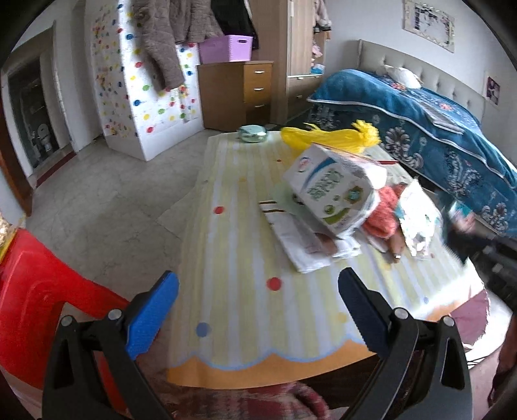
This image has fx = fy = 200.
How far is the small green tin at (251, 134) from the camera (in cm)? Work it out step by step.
Actual size ≈ 6.1 cm
Edge pixels: (237, 134), (267, 134)
Apparent size = 267 - 237 = 30 px
Distance from the camera = focal length · actual size / apparent size = 200 · 6.1 / 30 = 40.7 cm
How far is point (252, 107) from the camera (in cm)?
123.5
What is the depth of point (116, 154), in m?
1.285
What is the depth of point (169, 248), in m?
0.688
